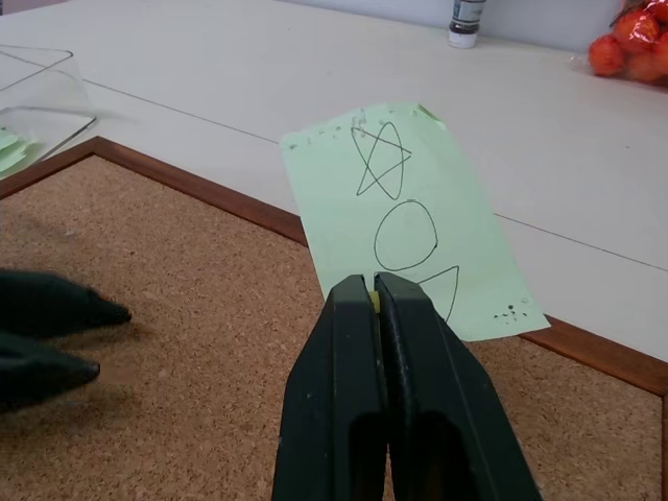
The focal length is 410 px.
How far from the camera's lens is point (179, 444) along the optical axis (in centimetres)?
14.7

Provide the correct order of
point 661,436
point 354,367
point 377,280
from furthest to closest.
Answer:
point 661,436 > point 377,280 > point 354,367

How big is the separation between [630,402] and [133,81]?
1.589ft

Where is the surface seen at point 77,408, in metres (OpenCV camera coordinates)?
(-0.096, 0.061, 0.157)

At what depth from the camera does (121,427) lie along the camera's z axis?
0.15 meters

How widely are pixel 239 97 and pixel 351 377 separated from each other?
0.39m

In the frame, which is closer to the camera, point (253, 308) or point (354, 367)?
point (354, 367)

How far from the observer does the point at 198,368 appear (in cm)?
17.0

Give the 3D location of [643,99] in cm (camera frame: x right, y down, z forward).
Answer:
(32.1, -15.4, 40.9)

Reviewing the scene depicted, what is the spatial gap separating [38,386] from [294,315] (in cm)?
10.0

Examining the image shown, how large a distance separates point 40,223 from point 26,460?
147 mm

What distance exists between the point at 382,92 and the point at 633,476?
367 millimetres

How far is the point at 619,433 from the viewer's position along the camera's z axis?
152mm

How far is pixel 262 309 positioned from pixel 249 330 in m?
0.01

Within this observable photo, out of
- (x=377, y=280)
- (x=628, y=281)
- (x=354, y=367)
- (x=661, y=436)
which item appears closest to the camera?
(x=354, y=367)

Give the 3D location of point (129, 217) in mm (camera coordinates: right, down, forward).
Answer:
(-118, -20, 244)

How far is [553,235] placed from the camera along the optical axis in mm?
256

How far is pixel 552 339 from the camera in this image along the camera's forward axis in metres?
0.18

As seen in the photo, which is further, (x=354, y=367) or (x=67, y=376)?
(x=67, y=376)

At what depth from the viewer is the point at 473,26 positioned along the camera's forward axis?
502 millimetres

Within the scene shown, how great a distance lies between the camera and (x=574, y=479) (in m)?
0.14

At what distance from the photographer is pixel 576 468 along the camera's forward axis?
0.14m

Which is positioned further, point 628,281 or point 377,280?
point 628,281
